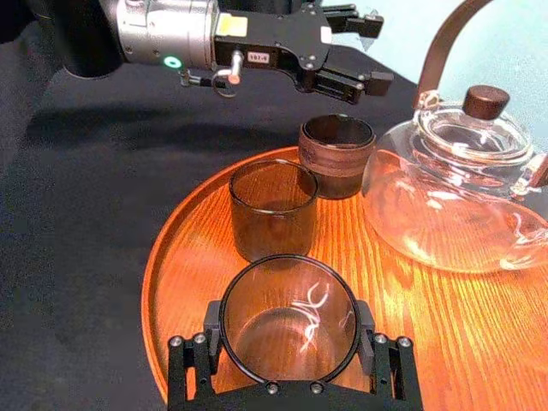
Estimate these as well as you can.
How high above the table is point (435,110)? Its height is 10.0 centimeters.
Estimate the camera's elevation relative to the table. The camera is at 20.8 centimeters.
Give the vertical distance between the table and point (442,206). It's 6.0 centimeters up.
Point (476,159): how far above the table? Its height is 9.1 centimeters.
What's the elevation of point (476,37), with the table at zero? Its height is 9.2 centimeters.
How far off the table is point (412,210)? Its height is 4.9 centimeters.
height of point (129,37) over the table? Its height is 13.8 centimeters.
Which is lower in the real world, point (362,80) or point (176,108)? Point (176,108) is lower.
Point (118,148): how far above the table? It's 0.0 centimeters up.
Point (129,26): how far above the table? Its height is 14.6 centimeters.
